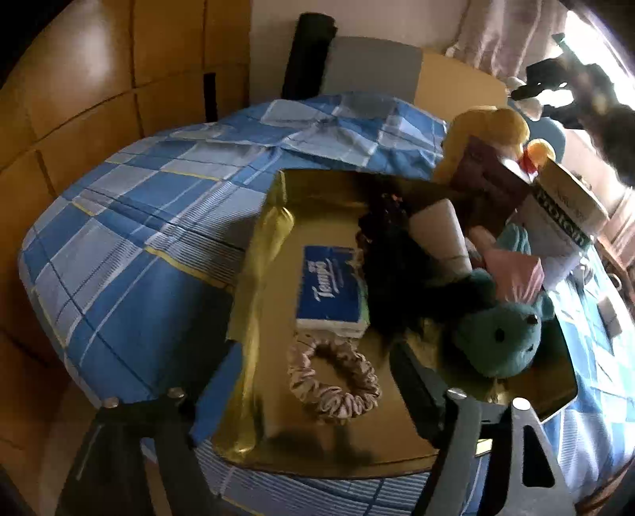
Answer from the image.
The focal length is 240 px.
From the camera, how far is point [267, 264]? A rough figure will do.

9 in

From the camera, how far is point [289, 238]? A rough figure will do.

10 in

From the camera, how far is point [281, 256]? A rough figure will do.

9 in

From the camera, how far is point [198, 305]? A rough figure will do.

8 in

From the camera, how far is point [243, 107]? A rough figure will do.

42 in

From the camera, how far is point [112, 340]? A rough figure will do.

6 in

